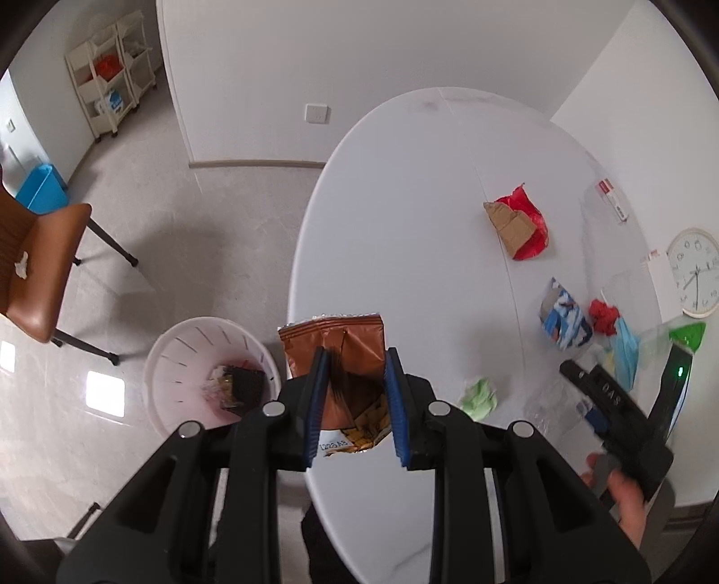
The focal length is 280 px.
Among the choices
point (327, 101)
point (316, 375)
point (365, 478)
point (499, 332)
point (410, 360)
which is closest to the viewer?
point (316, 375)

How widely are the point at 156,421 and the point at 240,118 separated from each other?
44.24 inches

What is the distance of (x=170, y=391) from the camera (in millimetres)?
432

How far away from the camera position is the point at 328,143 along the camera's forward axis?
1118mm

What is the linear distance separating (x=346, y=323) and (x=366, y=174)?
0.236 metres

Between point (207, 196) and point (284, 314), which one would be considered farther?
point (207, 196)

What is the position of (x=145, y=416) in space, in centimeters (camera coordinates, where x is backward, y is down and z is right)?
(-74.3, 46.0, -77.8)

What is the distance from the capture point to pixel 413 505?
0.190m

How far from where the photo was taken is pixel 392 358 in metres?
0.112

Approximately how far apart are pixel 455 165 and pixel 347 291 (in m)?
0.255

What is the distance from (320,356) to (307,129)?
1187mm

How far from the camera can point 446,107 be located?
1.358ft

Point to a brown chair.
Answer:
(36, 270)

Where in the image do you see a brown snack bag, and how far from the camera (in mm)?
(348,351), 121 mm

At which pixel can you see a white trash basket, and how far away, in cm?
[180,346], 44.5 cm

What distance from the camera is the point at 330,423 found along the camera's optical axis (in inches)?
4.54

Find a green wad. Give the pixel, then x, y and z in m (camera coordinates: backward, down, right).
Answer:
[479,395], at (-0.212, 0.089, 0.108)

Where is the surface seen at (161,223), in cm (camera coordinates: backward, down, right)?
(-100.7, -31.4, -87.0)

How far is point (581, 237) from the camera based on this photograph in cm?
37.3

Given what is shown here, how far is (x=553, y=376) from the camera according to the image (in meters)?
0.262

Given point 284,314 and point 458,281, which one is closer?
point 458,281
